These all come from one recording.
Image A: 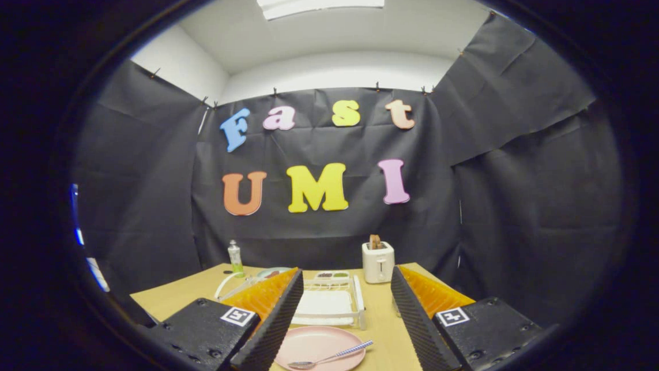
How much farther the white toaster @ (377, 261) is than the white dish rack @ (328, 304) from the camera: 190 millimeters.
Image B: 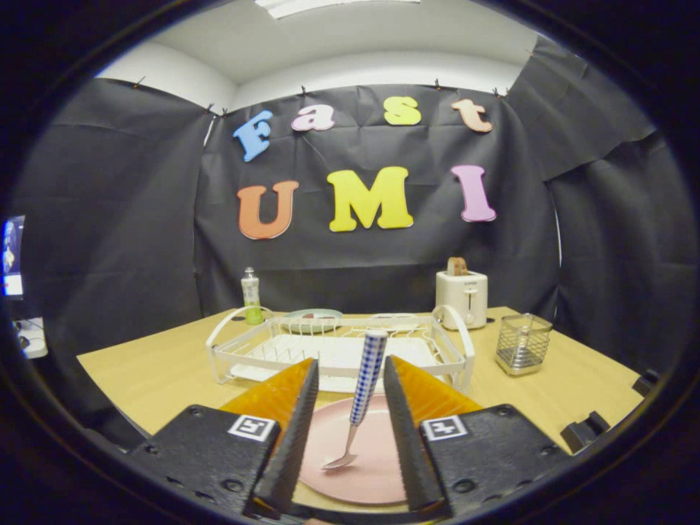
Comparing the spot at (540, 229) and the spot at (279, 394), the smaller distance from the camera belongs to the spot at (279, 394).
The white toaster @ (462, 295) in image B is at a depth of 565 millimeters.
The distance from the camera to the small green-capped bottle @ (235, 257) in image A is 750 millimeters.
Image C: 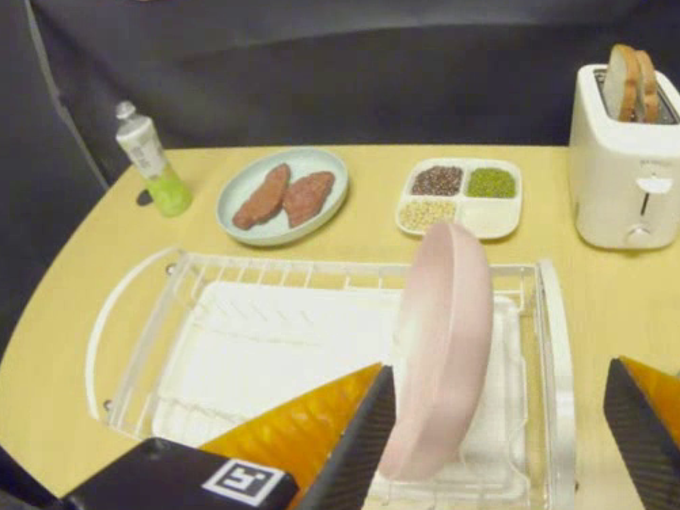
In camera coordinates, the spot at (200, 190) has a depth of 740 millimeters.
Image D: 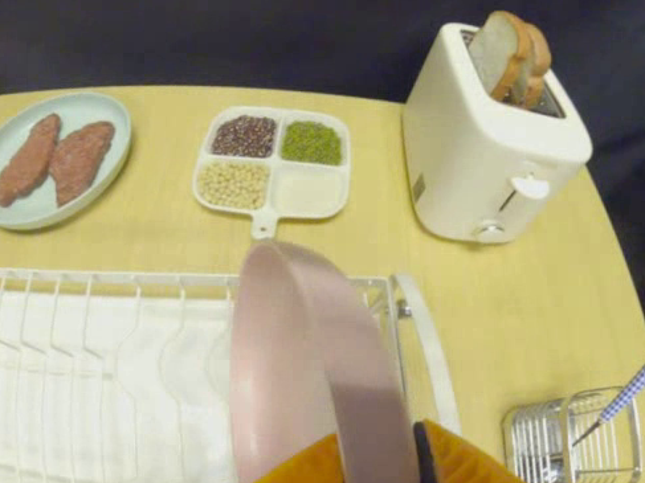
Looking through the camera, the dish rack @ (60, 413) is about 281 millimeters away.
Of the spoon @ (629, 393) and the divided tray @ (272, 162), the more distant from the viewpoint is the divided tray.
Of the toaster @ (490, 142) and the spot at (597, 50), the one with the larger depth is the spot at (597, 50).
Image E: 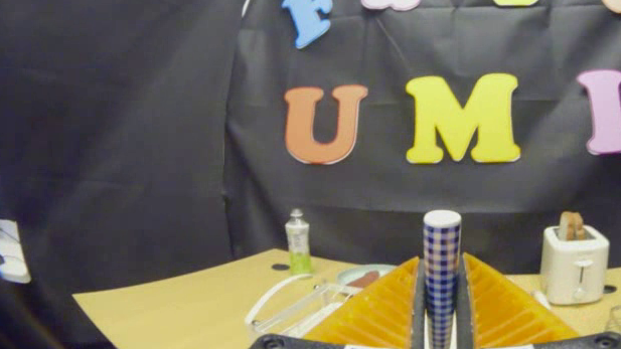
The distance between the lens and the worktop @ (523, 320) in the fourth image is 402 millimeters.
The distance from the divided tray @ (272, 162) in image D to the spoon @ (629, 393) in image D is 428 millimeters.
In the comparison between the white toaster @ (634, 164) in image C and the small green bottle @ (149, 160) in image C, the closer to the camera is the white toaster.
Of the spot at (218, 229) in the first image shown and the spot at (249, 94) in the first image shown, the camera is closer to the spot at (218, 229) in the first image shown.
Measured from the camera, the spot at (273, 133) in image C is 826 millimeters away.
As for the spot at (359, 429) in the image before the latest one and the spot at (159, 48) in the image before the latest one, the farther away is the spot at (159, 48) in the image before the latest one.
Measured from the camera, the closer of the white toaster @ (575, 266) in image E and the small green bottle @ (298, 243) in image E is the white toaster.
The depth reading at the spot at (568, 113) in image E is 689 millimeters.
